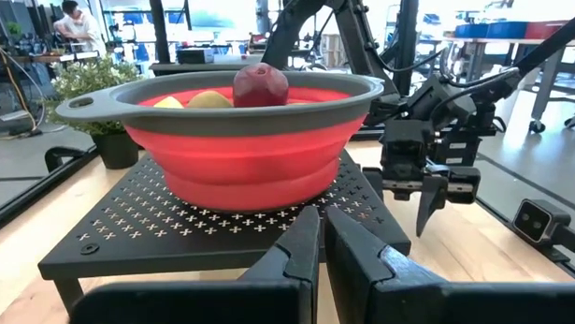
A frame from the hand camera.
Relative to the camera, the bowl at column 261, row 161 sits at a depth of 7 in.
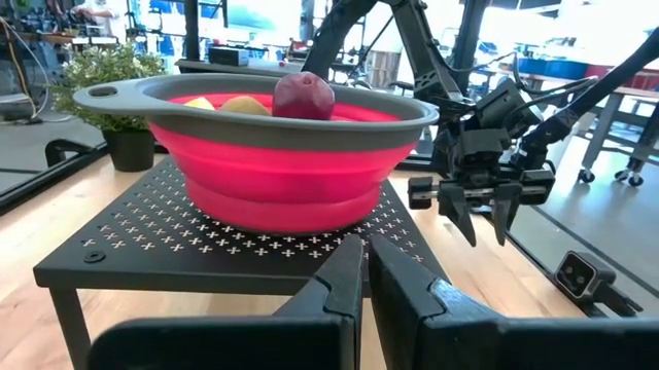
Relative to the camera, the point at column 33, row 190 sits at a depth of 19 in.
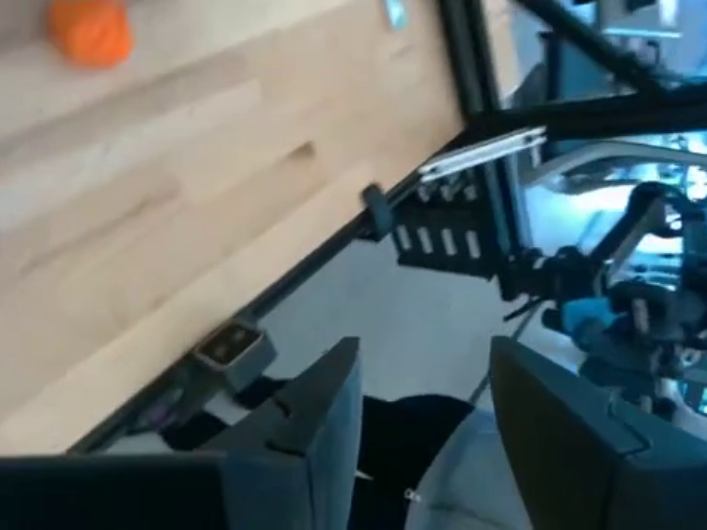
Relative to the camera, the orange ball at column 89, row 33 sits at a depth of 11 in.
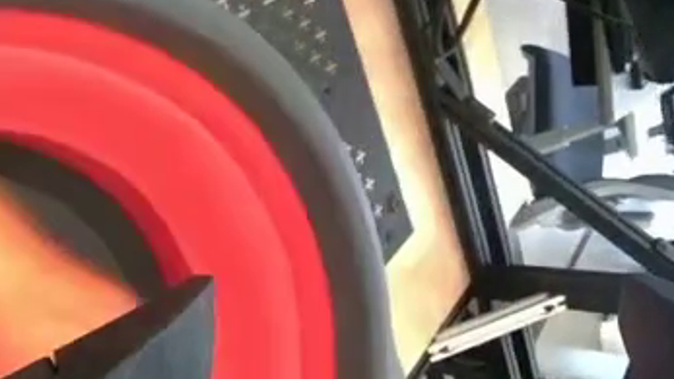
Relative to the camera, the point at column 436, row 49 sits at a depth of 23 in.
